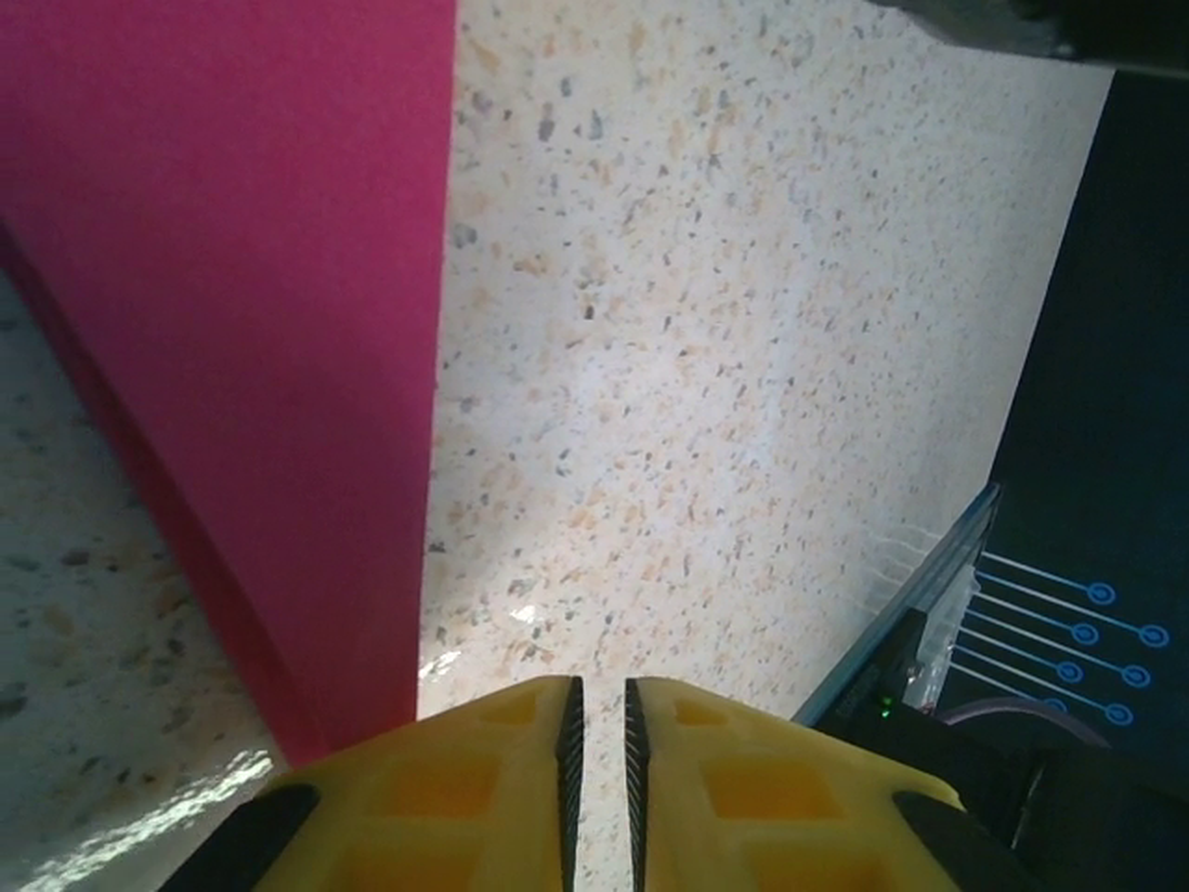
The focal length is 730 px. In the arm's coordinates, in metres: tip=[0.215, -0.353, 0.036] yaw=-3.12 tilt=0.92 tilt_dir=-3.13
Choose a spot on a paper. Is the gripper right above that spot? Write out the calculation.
Paper: at (244, 335)
Going straight down, the gripper lands at: (464, 626)
Gap right in the image ≈ -0.023 m
Gap up in the image ≈ 0.053 m
Image right, in the arm's axes = (cos(yaw), sin(yaw)) = (cos(-3.12), sin(-3.12)) = (-1.000, -0.022)
Image up, in the arm's axes = (-sin(yaw), cos(yaw)) = (0.022, -1.000)
Move = gap right * image right + gap up * image up = -0.023 * (-1.000, -0.022) + 0.053 * (0.022, -1.000) = (0.024, -0.052) m
New position = tip + move = (0.215, -0.353) + (0.024, -0.052) = (0.239, -0.405) m
Distance to move = sqrt(0.024^2 + (-0.052)^2) = 0.057 m
Lined up (within 0.02 m)? 0.057 >= 0.02, so no
